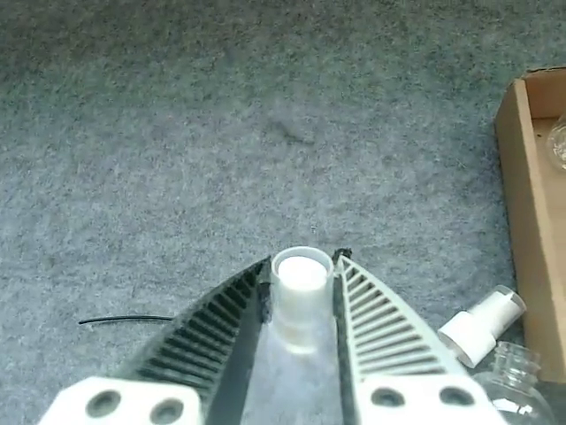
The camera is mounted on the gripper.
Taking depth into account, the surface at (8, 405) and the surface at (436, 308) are 26.4 centimeters apart.
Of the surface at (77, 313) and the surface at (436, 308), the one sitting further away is the surface at (77, 313).
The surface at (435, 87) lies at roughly 26.5 centimeters from the camera.
